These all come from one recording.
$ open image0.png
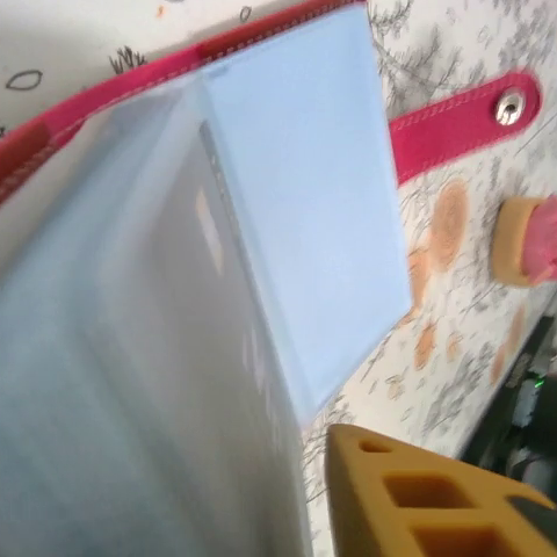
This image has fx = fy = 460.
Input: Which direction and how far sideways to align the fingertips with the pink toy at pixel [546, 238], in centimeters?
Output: Around 15.1 centimetres to the right.
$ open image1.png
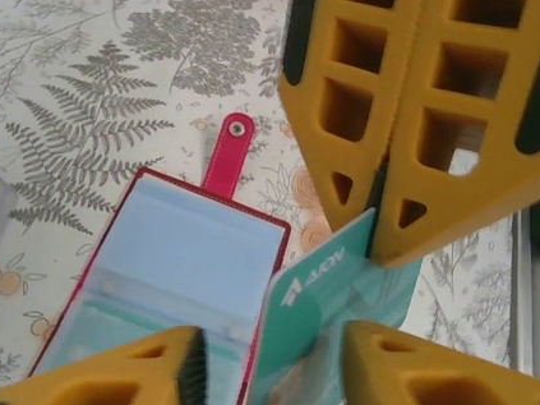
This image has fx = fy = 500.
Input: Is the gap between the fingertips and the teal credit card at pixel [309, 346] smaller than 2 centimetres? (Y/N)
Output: Y.
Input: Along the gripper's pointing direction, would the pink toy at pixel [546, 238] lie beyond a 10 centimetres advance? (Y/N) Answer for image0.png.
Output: Y.
